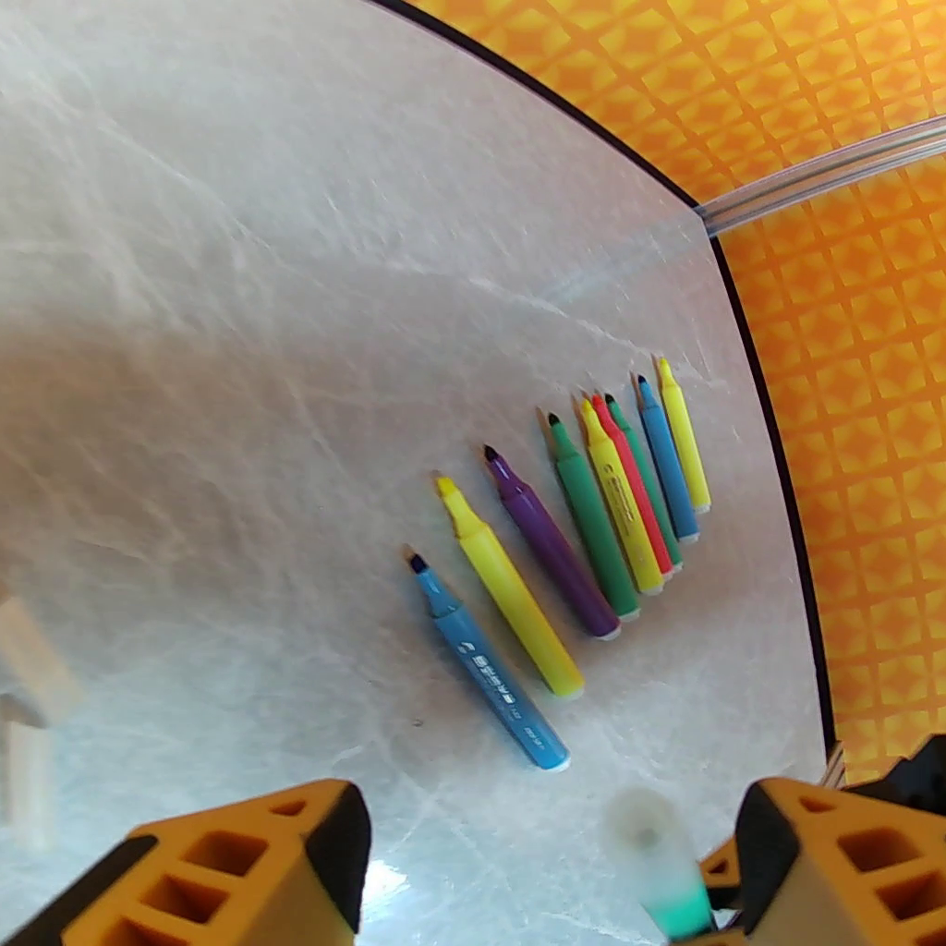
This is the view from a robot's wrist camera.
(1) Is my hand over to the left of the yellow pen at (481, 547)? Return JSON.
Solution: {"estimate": false}
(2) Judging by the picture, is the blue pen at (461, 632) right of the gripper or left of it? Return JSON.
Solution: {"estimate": "left"}
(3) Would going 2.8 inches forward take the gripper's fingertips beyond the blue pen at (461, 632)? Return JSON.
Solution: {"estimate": false}
